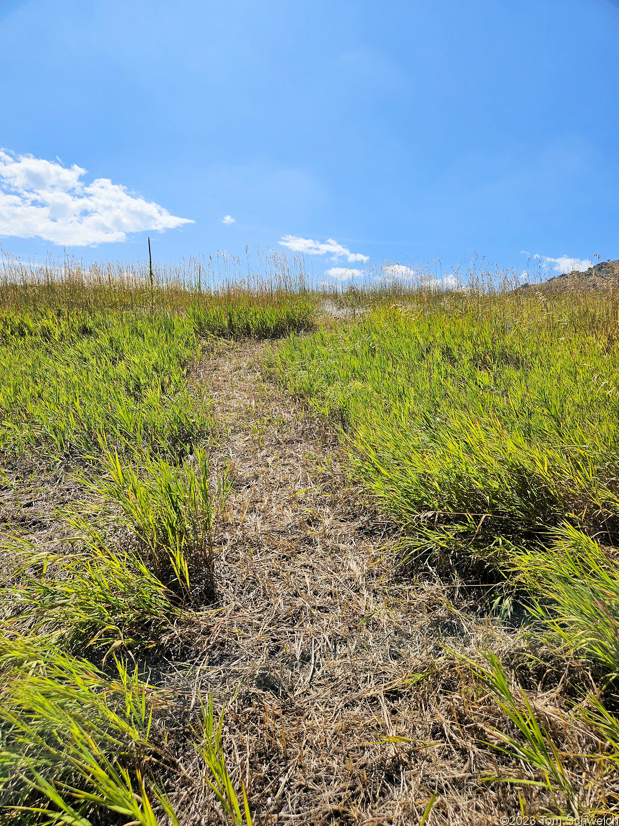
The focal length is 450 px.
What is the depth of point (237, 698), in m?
1.093
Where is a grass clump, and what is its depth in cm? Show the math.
Pixel: (170, 517)
Edge pixels: (142, 458), (208, 597)
Span in the image = sqrt((208 - 142)^2 + (597 - 458)^2) = 154 px
Actual span ≈ 50.0 cm
Distance from the camera = focal length * actual span / span in the image = 450 * 50.0 / 154 = 146.1 cm
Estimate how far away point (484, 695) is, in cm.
104.0
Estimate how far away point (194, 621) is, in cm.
130.8
